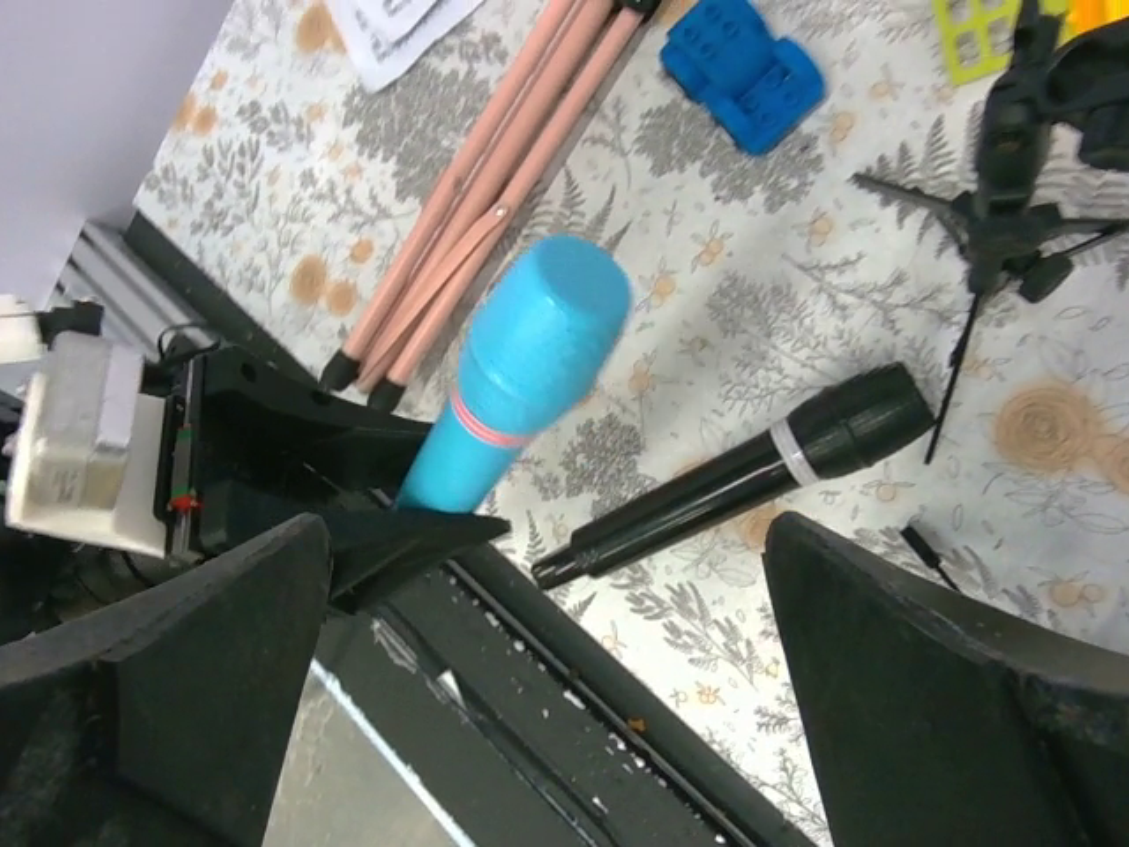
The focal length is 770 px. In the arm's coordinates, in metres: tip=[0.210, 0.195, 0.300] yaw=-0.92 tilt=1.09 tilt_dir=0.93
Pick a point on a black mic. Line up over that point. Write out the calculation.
Black mic: pixel (868, 415)
Spot straight below the gripper: (813, 535)
Error right in the image ≈ 0.036 m
Error up in the image ≈ 0.056 m
Image right, in the arm's axes = (cos(yaw), sin(yaw)) = (cos(-0.92), sin(-0.92)) = (0.606, -0.796)
Image up, in the arm's axes = (-sin(yaw), cos(yaw)) = (0.796, 0.606)
Move = error right * image right + error up * image up = 0.036 * (0.606, -0.796) + 0.056 * (0.796, 0.606) = (0.066, 0.005) m
Goal = tip + move = (0.210, 0.195) + (0.066, 0.005) = (0.276, 0.200) m
Length of the move = sqrt(0.066^2 + 0.005^2) = 0.066 m
Lined up to begin with (within 0.02 m)? 0.066 >= 0.02, so no
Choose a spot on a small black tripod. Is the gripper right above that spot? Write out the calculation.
Small black tripod: pixel (992, 221)
Spot straight below the gripper: (813, 535)
Error right in the image ≈ 0.088 m
Error up in the image ≈ 0.099 m
Image right, in the arm's axes = (cos(yaw), sin(yaw)) = (cos(-0.92), sin(-0.92)) = (0.606, -0.796)
Image up, in the arm's axes = (-sin(yaw), cos(yaw)) = (0.796, 0.606)
Move = error right * image right + error up * image up = 0.088 * (0.606, -0.796) + 0.099 * (0.796, 0.606) = (0.132, -0.010) m
Goal = tip + move = (0.210, 0.195) + (0.132, -0.010) = (0.342, 0.185) m
Length of the move = sqrt(0.132^2 + (-0.010)^2) = 0.132 m
Lined up (within 0.02 m)? 0.132 >= 0.02, so no
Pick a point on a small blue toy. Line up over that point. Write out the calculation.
Small blue toy: pixel (743, 71)
Spot straight below the gripper: (813, 535)
Error right in the image ≈ -0.017 m
Error up in the image ≈ 0.255 m
Image right, in the arm's axes = (cos(yaw), sin(yaw)) = (cos(-0.92), sin(-0.92)) = (0.606, -0.796)
Image up, in the arm's axes = (-sin(yaw), cos(yaw)) = (0.796, 0.606)
Move = error right * image right + error up * image up = -0.017 * (0.606, -0.796) + 0.255 * (0.796, 0.606) = (0.193, 0.168) m
Goal = tip + move = (0.210, 0.195) + (0.193, 0.168) = (0.403, 0.363) m
Length of the move = sqrt(0.193^2 + 0.168^2) = 0.256 m
Lined up to begin with (within 0.02 m)? 0.256 >= 0.02, so no
